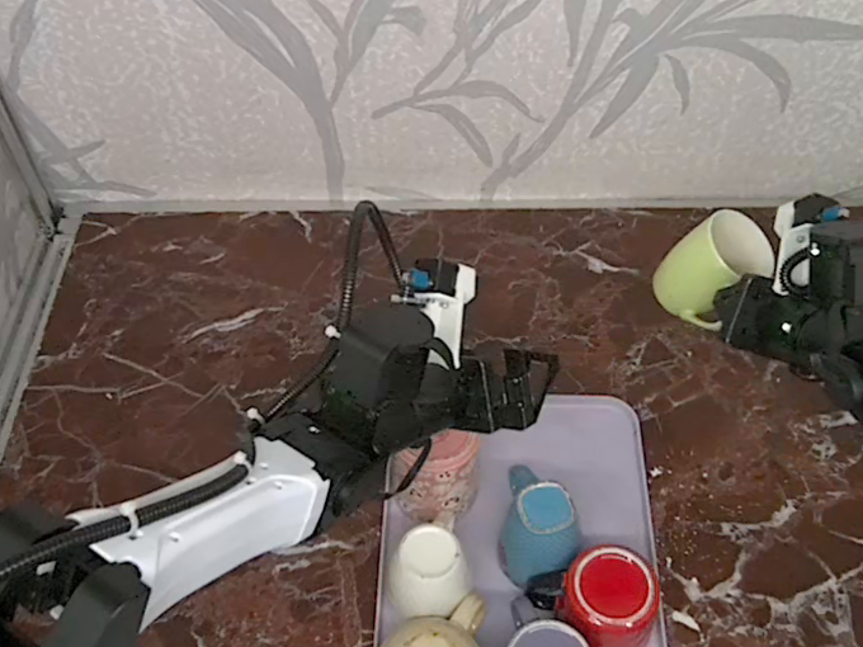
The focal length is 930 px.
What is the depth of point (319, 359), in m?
0.69
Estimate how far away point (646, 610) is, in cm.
81.1
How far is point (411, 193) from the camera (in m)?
1.27
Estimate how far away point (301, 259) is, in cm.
119.4
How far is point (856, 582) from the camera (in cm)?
91.6
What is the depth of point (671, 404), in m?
1.05
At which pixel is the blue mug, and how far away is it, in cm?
(541, 532), 83.6 cm
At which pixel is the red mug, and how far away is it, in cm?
(611, 594), 82.5 cm
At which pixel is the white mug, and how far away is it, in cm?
(429, 568), 81.5 cm
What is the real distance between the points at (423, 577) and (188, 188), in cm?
68.4
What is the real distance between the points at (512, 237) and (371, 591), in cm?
50.5
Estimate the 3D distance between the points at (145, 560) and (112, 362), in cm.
64.5
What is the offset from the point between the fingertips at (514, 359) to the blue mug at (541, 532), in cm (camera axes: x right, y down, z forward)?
2.2, 15.2, -3.0
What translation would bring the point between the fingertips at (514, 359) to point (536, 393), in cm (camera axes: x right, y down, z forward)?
1.4, 2.4, -6.8
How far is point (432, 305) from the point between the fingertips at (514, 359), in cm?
12.4
